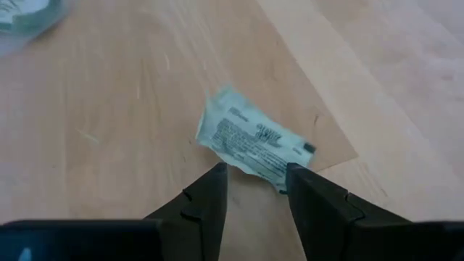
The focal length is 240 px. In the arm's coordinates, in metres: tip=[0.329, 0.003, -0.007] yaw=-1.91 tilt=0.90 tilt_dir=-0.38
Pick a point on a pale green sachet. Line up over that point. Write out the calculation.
Pale green sachet: pixel (257, 146)
Going straight down, the gripper lands at: (256, 171)
Gap right in the picture ≈ 0.000 m
Gap up in the picture ≈ 0.010 m
Picture right, in the arm's axes = (cos(yaw), sin(yaw)) = (cos(-1.91), sin(-1.91)) = (-0.333, -0.943)
Picture up, in the arm's axes = (-sin(yaw), cos(yaw)) = (0.943, -0.333)
Move = gap right × picture right + gap up × picture up = 0.000 × (-0.333, -0.943) + 0.010 × (0.943, -0.333) = (0.009, -0.003) m
Target = tip + move = (0.329, 0.003) + (0.009, -0.003) = (0.338, 0.000) m
Distance to move = √(0.009² + (-0.003)²) = 0.009 m
Lined up before moving (within 0.02 m)? 0.009 < 0.02, so yes
